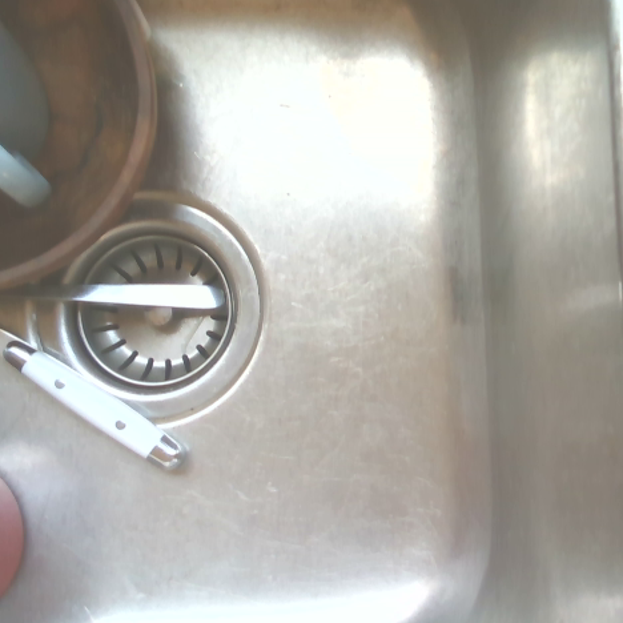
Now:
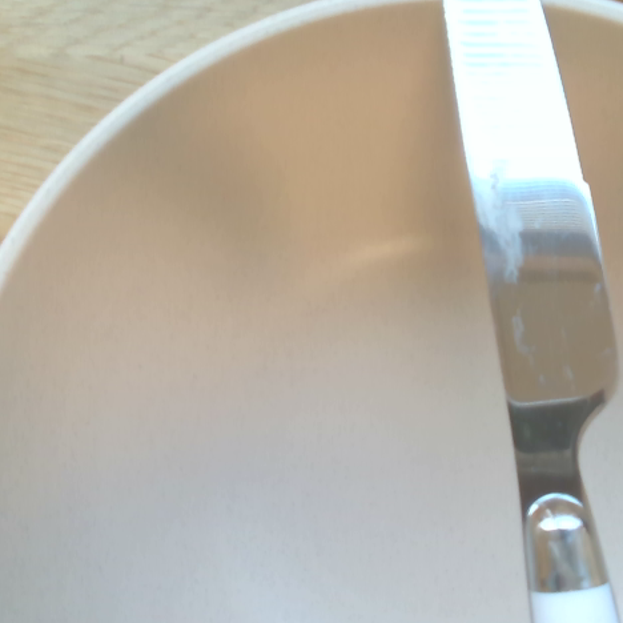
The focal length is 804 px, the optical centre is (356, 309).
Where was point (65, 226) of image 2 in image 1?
out of view
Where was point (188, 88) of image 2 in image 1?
out of view
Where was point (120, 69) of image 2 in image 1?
out of view
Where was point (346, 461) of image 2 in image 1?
out of view
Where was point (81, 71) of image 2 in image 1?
out of view
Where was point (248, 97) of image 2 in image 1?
out of view
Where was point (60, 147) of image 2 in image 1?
out of view
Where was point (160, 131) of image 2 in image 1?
out of view
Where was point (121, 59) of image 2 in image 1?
out of view
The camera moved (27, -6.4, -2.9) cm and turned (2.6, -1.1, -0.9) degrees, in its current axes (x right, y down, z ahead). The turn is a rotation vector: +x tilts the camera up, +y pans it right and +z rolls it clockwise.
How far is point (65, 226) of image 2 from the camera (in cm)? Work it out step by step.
Same point in image 1: out of view, so can't triangulate
Depth ~ 17.1 cm
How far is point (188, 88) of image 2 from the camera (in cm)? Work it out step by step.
Same point in image 1: out of view, so can't triangulate
Depth ~ 16.9 cm
